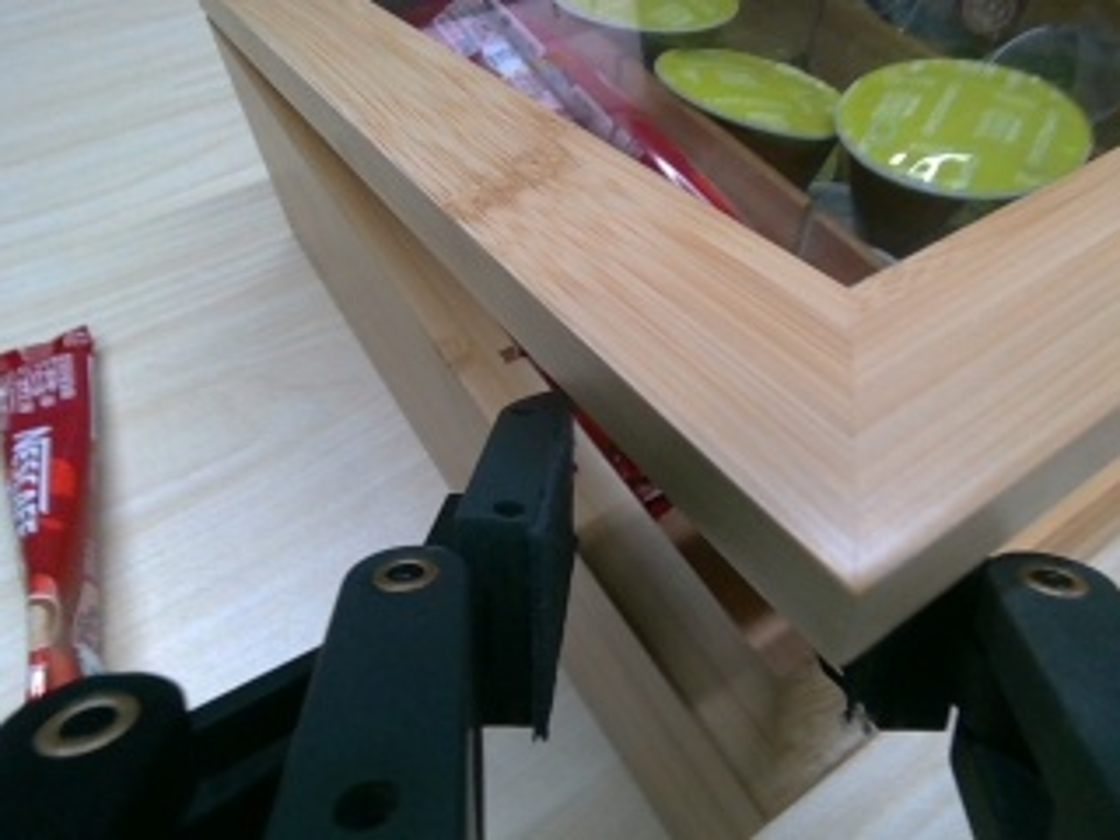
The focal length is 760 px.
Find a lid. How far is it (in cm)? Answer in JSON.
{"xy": [964, 131], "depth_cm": 16.1}
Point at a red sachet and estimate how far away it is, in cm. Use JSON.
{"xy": [43, 372], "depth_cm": 20.9}
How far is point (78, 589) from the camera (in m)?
0.168
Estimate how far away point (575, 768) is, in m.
0.160
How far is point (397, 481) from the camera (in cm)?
20.1
